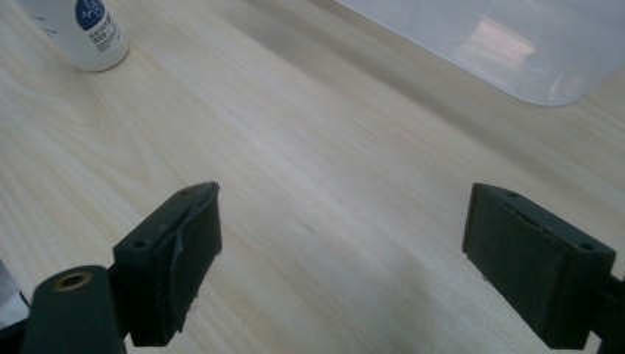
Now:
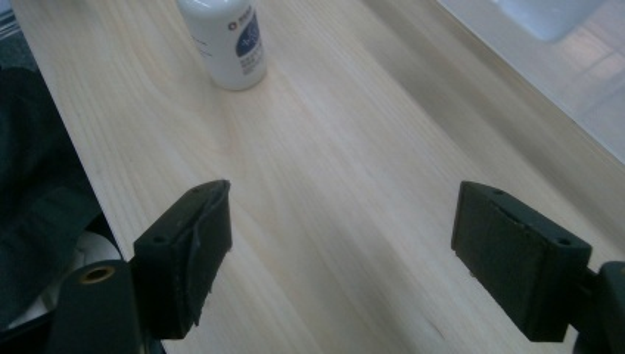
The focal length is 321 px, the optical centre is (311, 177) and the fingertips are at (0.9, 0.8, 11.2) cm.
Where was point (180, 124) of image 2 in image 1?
[46, 110]
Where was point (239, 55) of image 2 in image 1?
[85, 29]
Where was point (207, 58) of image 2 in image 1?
[54, 37]
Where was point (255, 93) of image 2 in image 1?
[120, 71]
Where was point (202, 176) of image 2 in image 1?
[72, 149]
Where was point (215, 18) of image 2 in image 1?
out of view
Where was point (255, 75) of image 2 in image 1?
[115, 54]
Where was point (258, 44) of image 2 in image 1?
[106, 19]
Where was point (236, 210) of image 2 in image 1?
[106, 168]
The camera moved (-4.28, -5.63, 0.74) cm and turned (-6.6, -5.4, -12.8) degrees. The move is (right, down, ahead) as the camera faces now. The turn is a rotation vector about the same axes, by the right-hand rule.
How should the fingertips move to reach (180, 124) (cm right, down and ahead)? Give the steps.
Match in image 1: (46, 110)
Lens distortion: small
With the camera's turn undone = (46, 110) rotated by (6.6, 5.4, 12.8) degrees = (108, 24)
Parallax in y = 24 − 124 = -100 px
Pixels from centre = 24 − 177 = -153 px
Depth = (focal length × move down − pixels from centre × move ahead) / parallax = (321 × (-5.63) − (-153) × 0.74) / (-100) = (-1807.23 − (-113.22)) / (-100) = -1694.01 / (-100) = 16.9 cm
Right of the camera = (x − centre x) × depth / focal length = (180 − 311) × 16.9 / 321 = -6.9 cm
Down from the camera = (y − centre y) × depth / focal length = (124 − 177) × 16.9 / 321 = -2.8 cm
Offset = (right, down, depth) − fingertips = (-6.9, -2.8, 16.9) − (0.9, 0.8, 11.2) = (-7.8, -3.6, 5.7) cm
Is that point where the fingertips would close? no
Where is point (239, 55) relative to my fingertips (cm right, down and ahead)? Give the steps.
Match in image 1: (85, 29)
Lens distortion: small
With the camera's turn undone = (85, 29) rotated by (6.6, 5.4, 12.8) degrees = (156, -53)
Parallax in y = -53 − 55 = -108 px
Pixels from centre = -53 − 177 = -230 px
Depth = (focal length × move down − pixels from centre × move ahead) / parallax = (321 × (-5.63) − (-230) × 0.74) / (-108) = (-1807.23 − (-170.2)) / (-108) = -1637.03 / (-108) = 15.2 cm
Right of the camera = (x − centre x) × depth / focal length = (239 − 311) × 15.2 / 321 = -3.4 cm
Down from the camera = (y − centre y) × depth / focal length = (55 − 177) × 15.2 / 321 = -5.8 cm
Offset = (right, down, depth) − fingertips = (-3.4, -5.8, 15.2) − (0.9, 0.8, 11.2) = (-4.3, -6.6, 4.0) cm
Is that point where the fingertips would close? no
